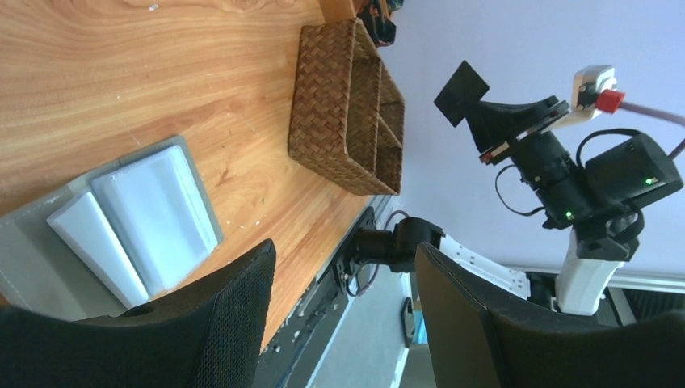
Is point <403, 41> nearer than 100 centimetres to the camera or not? Yep
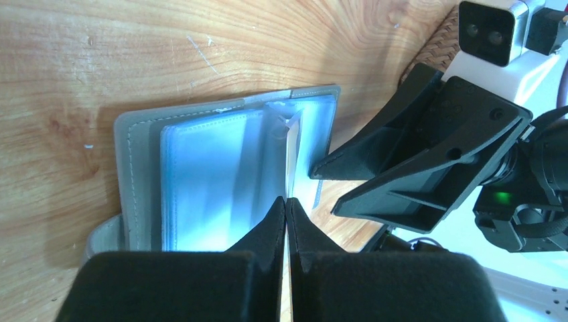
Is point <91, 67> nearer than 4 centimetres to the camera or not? Nope
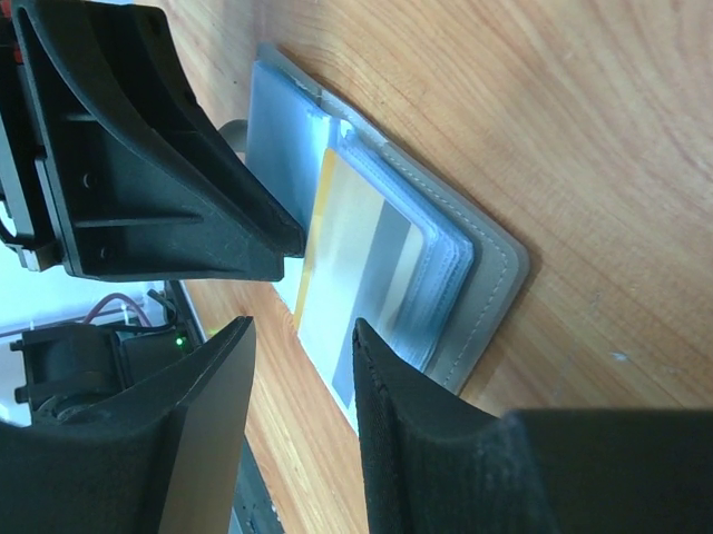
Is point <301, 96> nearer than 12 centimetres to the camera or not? Nope
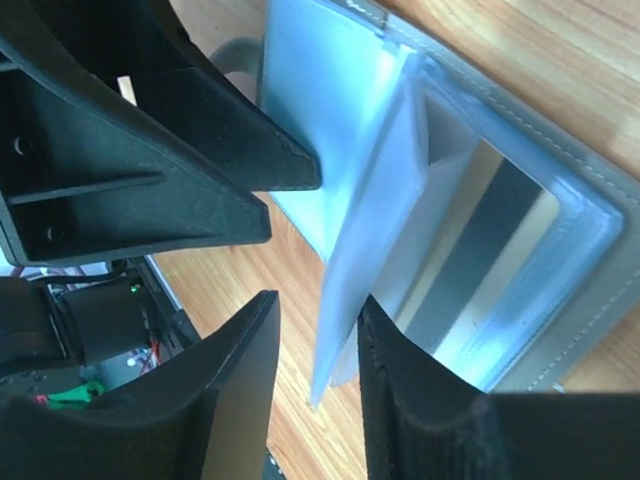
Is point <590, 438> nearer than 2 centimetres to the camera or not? Nope
